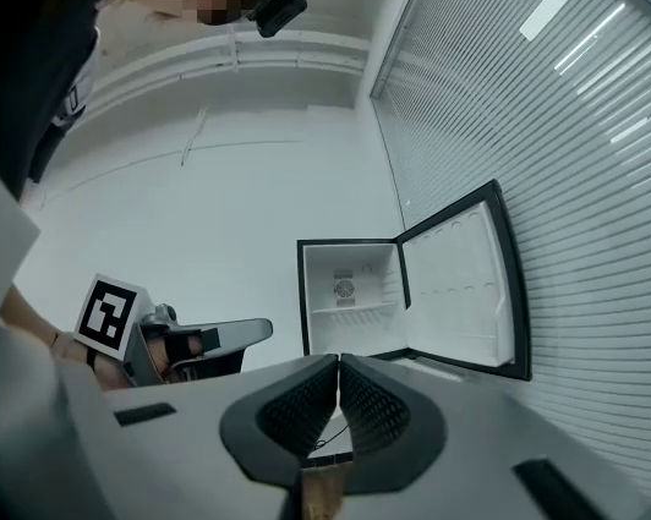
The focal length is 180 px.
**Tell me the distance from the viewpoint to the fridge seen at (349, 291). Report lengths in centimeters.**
86.2 centimeters

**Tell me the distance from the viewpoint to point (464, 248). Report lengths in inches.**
16.3 inches

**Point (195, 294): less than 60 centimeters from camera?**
No

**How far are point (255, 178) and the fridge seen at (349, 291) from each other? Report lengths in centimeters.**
94.4 centimeters

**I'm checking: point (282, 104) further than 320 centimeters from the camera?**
No

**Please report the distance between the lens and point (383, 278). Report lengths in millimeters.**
831 millimeters

